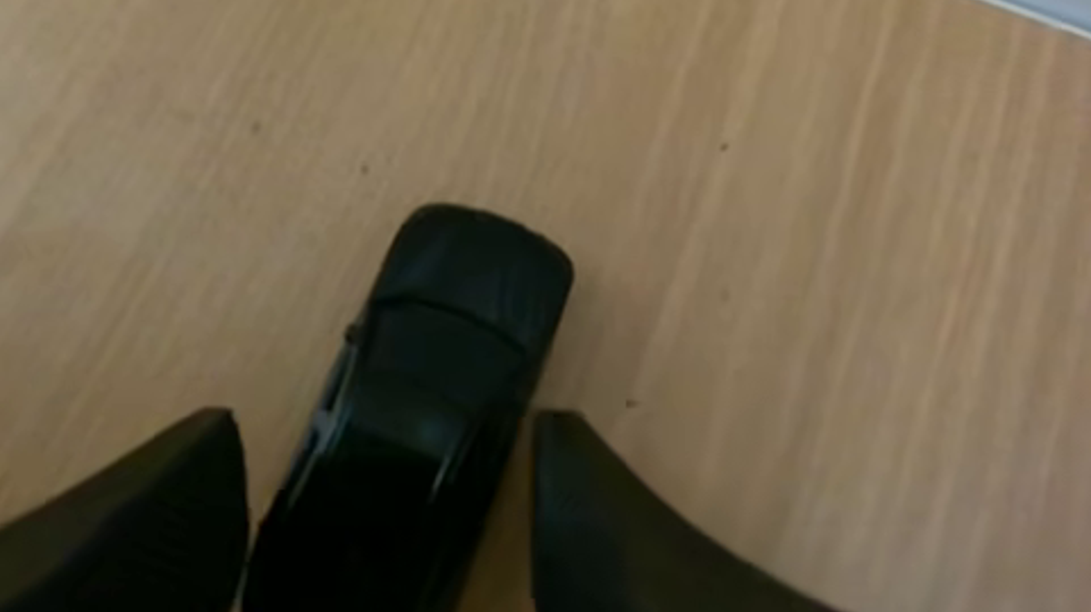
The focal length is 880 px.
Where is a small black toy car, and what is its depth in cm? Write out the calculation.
Position in the image: (425, 406)
Opposite edges: (315, 415), (497, 485)
Span in pixels = sqrt((497 - 315)^2 + (485 - 415)^2) = 195 px
Real span: about 2.6 cm
Depth = focal length * real span / span in pixels = 880 * 2.6 / 195 = 11.7 cm
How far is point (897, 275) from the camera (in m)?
0.139
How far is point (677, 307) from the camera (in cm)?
13.9
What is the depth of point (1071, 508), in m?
0.128
